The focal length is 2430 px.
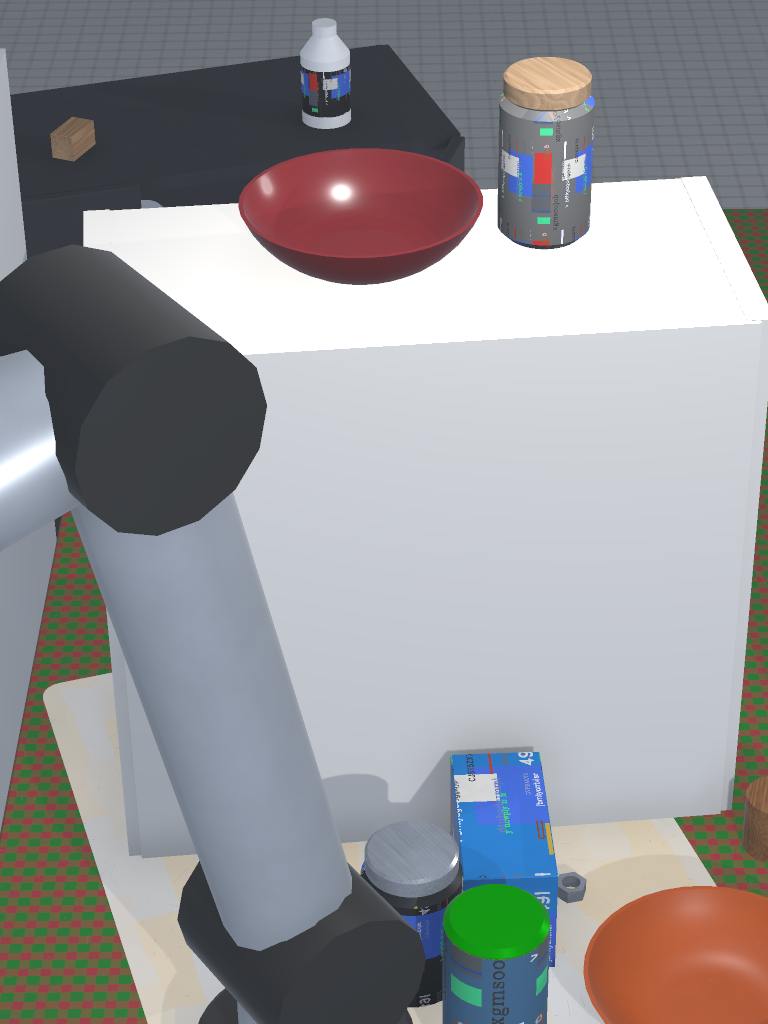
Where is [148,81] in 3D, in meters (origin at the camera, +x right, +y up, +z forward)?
(-0.303, 0.555, 3.131)

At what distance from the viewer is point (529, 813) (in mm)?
1634

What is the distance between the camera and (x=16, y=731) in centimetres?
249.4

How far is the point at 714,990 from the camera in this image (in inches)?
63.11

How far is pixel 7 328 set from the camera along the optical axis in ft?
3.91

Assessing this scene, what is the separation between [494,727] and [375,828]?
0.390 ft

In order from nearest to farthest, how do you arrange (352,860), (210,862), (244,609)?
(244,609), (210,862), (352,860)

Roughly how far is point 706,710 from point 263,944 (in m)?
0.42

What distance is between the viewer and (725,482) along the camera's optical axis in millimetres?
1596

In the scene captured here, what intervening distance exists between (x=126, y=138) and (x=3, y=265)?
1.926 ft

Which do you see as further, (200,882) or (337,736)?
(337,736)

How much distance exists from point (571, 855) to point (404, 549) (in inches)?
10.91

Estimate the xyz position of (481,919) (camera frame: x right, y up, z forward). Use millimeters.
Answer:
(60, -250, 1492)

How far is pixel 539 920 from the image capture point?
4.890 ft

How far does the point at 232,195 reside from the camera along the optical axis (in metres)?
3.27

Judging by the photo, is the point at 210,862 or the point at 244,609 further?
the point at 210,862

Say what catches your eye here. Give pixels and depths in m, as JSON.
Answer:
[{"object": "bowl", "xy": [361, 213], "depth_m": 1.647}, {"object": "nut", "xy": [571, 882], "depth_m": 1.692}]

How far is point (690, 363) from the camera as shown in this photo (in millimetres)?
1543
